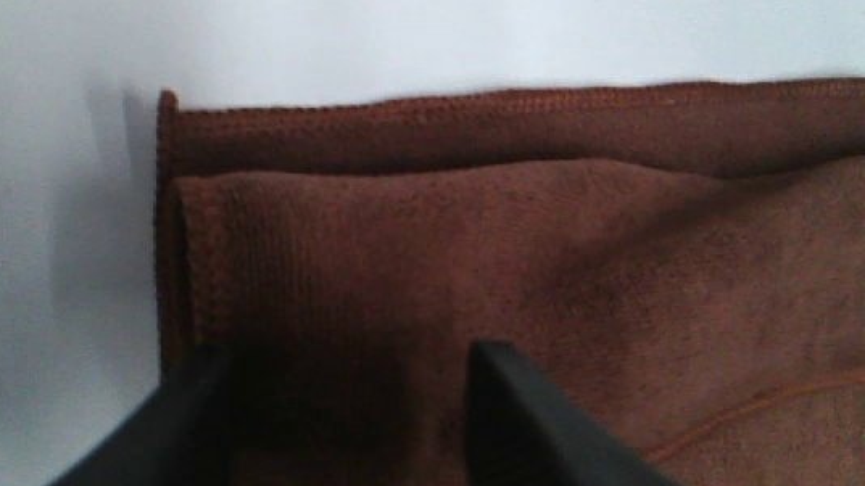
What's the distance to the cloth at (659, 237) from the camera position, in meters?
approximately 0.175 m

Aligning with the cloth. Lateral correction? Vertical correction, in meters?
0.070 m to the right and 0.001 m up

